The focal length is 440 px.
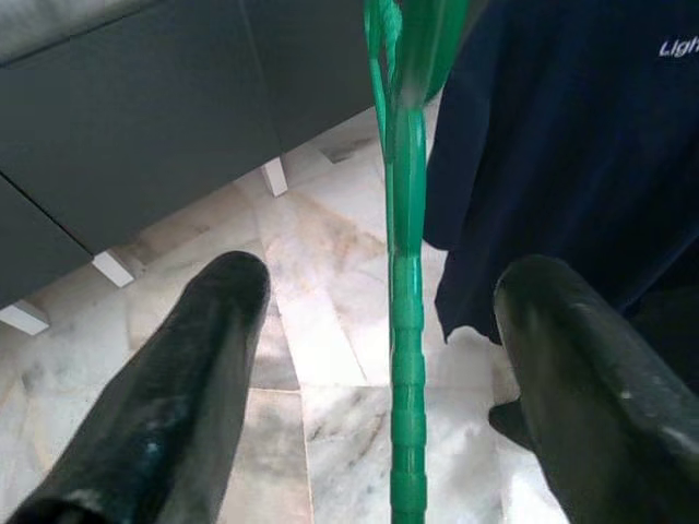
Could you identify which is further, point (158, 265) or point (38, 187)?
point (158, 265)

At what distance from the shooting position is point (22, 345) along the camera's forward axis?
85.8 centimetres

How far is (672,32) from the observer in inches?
10.39

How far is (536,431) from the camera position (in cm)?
8.2

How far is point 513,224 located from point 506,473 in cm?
47.1

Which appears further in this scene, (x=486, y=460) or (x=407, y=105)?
(x=486, y=460)

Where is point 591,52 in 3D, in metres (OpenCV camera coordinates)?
(0.158, -0.139, 0.283)

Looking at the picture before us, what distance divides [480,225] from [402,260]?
0.378 m

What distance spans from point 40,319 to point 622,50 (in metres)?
1.014

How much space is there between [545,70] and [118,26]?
45.7 cm

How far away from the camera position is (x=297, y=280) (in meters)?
0.903

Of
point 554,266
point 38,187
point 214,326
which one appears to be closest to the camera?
point 214,326

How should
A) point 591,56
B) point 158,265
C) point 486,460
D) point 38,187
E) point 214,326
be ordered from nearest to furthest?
point 214,326 < point 591,56 < point 38,187 < point 486,460 < point 158,265

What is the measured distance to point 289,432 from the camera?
75.4 centimetres

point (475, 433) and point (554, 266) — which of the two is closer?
point (554, 266)

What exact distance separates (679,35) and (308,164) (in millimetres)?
849

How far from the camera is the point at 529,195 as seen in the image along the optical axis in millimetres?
399

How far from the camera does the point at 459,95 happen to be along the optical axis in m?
0.335

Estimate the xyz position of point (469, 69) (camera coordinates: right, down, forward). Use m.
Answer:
(0.088, -0.144, 0.320)

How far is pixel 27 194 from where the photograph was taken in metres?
0.565

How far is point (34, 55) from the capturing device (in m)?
0.461

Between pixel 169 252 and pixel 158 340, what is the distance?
37.41 inches

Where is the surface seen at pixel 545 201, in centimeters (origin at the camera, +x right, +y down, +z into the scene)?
(18.0, -5.8, 40.0)
